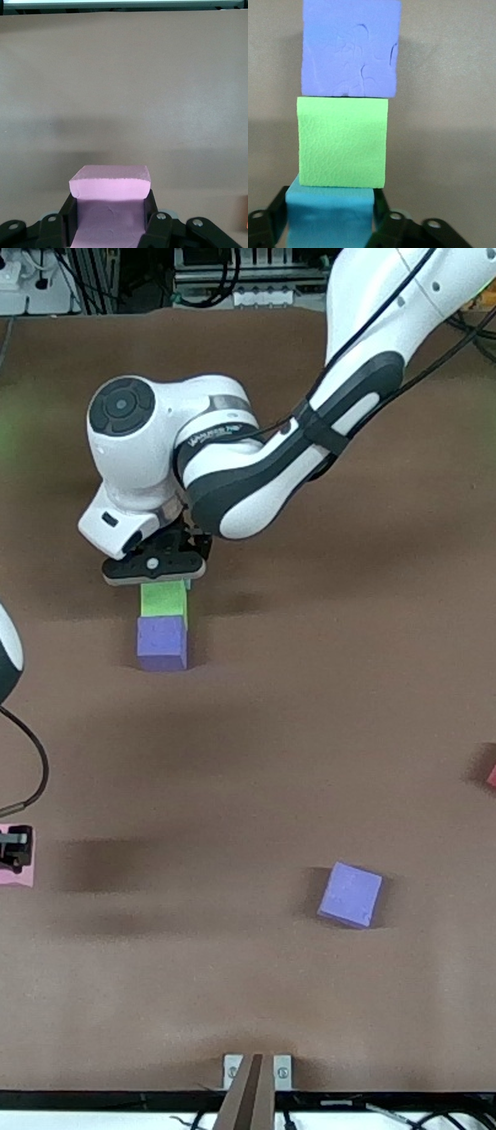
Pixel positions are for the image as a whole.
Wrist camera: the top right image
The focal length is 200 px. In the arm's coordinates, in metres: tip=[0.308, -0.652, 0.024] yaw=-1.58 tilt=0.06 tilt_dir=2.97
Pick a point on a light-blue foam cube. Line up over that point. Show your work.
Light-blue foam cube: at (330, 222)
Spot straight below the gripper: (332, 202)
Error right in the image ≈ 0.002 m
Error up in the image ≈ 0.004 m
Image right, in the arm's axes = (cos(yaw), sin(yaw)) = (cos(-1.58), sin(-1.58)) = (-0.009, -1.000)
Image up, in the arm's axes = (-sin(yaw), cos(yaw)) = (1.000, -0.009)
Move = error right × image right + error up × image up = 0.002 × (-0.009, -1.000) + 0.004 × (1.000, -0.009) = (0.004, -0.002) m
Goal = tip + move = (0.308, -0.652) + (0.004, -0.002) = (0.312, -0.654) m
Length of the move = √(0.004² + (-0.002)²) = 0.004 m
Already lined up (within 0.02 m)? 0.004 < 0.02, so yes
